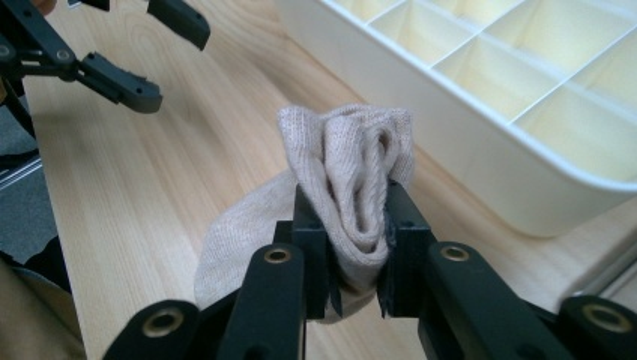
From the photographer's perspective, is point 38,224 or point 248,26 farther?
point 38,224

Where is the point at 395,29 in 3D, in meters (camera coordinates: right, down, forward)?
(0.057, -0.111, 0.240)

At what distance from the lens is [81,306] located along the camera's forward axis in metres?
0.207

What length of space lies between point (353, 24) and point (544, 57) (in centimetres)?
15.7

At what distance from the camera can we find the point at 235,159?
24.4cm

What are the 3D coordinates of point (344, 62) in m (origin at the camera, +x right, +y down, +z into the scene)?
(0.019, -0.083, 0.231)

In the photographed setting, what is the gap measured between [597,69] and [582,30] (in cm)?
3.3

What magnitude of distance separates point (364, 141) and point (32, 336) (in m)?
0.278

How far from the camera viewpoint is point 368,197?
0.083m

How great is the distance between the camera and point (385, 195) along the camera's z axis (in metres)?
0.084

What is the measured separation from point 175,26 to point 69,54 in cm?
6.9

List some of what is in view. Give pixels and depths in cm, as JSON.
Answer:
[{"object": "beige knitted sock", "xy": [353, 180], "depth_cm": 8.2}]

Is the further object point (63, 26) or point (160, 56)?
point (63, 26)

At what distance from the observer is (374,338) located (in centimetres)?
17.1

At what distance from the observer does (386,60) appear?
17.9 cm

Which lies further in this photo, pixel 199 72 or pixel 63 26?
pixel 63 26

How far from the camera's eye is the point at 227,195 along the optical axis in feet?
0.752

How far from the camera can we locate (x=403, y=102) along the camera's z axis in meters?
0.196
